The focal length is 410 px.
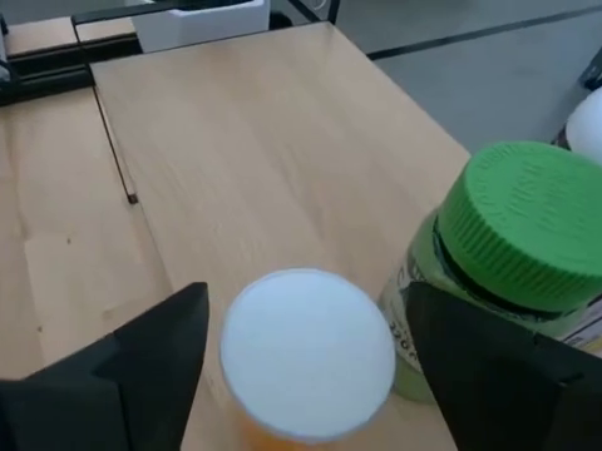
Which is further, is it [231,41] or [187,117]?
[231,41]

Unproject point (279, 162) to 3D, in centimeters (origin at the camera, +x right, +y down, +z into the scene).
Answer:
(-1.3, -3.7, 23.7)

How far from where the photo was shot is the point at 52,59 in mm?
478

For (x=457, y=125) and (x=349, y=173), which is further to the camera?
(x=457, y=125)

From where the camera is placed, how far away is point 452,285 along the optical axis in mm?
114

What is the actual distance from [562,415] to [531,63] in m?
2.78

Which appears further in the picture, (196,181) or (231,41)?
(231,41)

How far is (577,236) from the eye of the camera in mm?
97

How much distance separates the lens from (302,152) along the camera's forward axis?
245 mm

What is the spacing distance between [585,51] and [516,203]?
3046 mm

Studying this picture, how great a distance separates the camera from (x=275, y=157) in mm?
239

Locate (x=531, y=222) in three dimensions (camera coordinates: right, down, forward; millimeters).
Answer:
(53, -1, 98)

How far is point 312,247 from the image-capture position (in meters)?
0.20

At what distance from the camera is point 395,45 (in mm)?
2334

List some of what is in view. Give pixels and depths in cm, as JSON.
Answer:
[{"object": "orange bottle", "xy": [302, 357], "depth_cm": 10.1}, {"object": "green-capped bottle", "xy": [529, 251], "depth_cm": 9.4}]

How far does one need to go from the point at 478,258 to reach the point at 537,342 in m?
0.03

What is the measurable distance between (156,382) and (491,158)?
0.10 meters

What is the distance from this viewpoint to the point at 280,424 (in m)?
0.09
